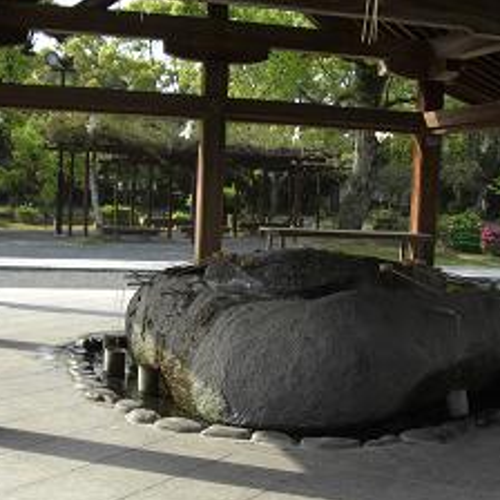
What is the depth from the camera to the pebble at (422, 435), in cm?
634.3
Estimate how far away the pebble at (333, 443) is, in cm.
605.9
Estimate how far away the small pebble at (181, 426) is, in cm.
630.6
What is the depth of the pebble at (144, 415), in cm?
652.1
